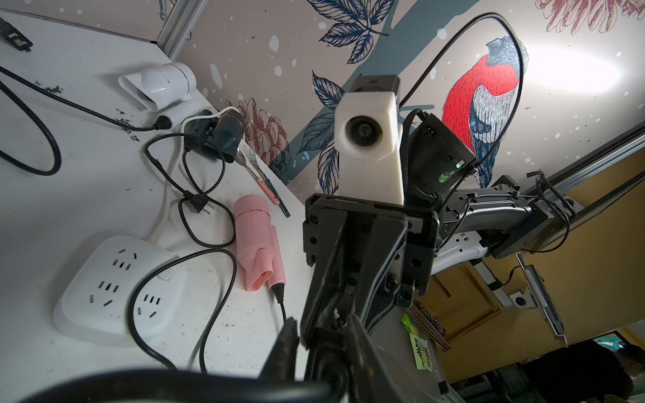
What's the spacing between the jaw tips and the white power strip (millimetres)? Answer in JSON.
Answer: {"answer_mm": 254}
